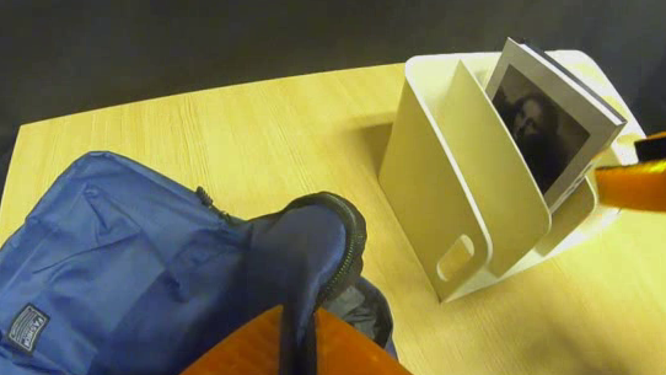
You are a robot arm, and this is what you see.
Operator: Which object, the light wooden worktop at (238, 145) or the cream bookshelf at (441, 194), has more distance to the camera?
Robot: the light wooden worktop
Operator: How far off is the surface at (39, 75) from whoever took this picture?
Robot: ~16.1 inches
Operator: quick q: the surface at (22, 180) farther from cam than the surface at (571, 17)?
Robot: no
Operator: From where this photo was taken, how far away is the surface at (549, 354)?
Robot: ~16.3 inches
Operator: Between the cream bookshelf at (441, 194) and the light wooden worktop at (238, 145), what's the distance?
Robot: ~11.4 inches
